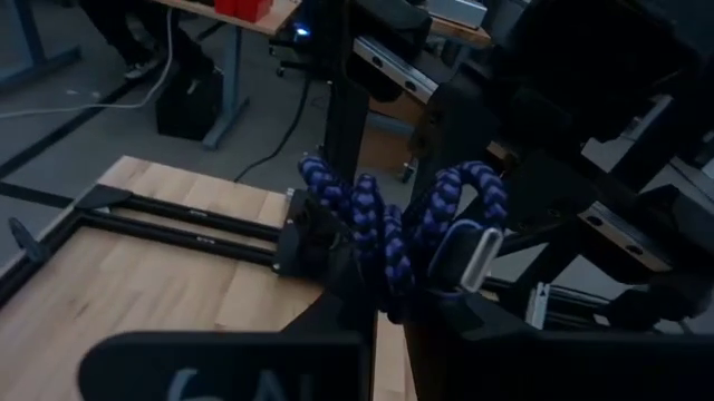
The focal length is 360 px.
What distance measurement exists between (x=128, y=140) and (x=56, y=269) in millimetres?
1801

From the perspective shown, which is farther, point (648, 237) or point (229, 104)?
point (229, 104)

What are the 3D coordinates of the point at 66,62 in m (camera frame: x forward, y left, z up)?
(2.457, 2.017, 0.972)

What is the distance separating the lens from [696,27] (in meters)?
0.103

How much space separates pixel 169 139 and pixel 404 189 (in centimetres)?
145.9

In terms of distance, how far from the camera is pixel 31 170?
5.481ft

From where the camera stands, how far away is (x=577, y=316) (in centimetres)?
68.0

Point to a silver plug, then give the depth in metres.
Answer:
(478, 258), 0.071 metres

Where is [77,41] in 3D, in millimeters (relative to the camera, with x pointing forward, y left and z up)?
(2666, 2105, 1213)

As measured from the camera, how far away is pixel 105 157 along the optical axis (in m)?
1.862

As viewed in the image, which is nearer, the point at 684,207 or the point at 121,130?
the point at 684,207

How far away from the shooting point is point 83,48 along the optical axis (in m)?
2.647

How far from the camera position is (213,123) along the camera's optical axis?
2168 mm

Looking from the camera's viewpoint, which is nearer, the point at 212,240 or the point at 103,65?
the point at 212,240

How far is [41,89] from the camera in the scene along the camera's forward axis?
216.2cm

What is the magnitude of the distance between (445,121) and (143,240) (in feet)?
1.885

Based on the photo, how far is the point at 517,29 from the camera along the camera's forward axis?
0.144m
